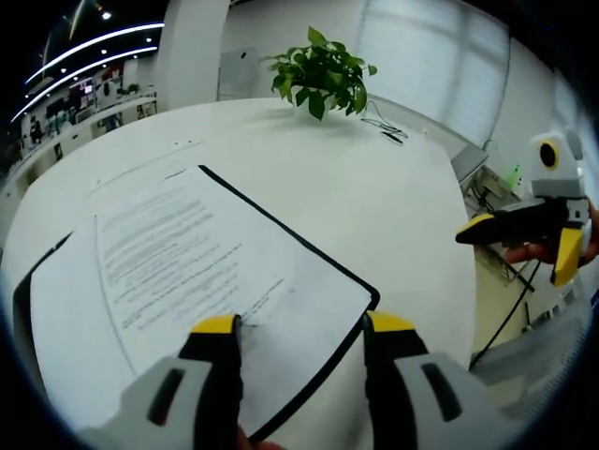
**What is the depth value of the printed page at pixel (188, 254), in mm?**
~152 millimetres

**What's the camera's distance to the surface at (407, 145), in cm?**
~72 centimetres

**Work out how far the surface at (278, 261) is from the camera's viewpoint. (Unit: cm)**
~17 centimetres

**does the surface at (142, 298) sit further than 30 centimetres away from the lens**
Nope

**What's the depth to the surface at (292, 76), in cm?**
~52 centimetres

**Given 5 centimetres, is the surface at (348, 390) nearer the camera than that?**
Nope

